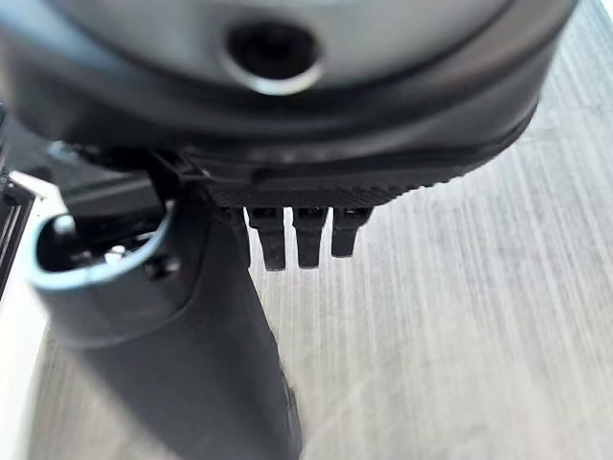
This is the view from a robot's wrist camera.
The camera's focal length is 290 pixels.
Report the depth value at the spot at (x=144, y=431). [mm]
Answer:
Estimated at 74mm.
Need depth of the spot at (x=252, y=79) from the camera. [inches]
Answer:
Approximately 2in.
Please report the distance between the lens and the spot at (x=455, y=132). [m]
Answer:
Somewhere near 0.06m.
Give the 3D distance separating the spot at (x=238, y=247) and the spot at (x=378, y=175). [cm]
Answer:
About 4cm.
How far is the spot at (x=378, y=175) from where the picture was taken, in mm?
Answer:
Looks like 65mm.
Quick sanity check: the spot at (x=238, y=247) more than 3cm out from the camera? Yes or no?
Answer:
Yes
